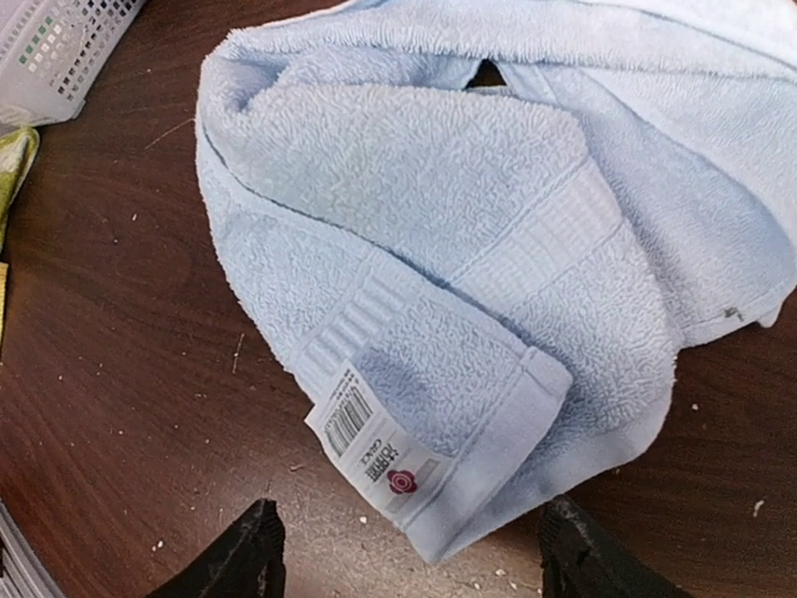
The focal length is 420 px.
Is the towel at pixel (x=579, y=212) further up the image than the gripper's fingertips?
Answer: yes
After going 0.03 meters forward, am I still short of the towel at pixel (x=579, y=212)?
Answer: yes
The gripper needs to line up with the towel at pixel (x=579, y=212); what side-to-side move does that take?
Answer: right: 0.048 meters
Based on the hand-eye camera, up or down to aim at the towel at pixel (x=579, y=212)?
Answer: up
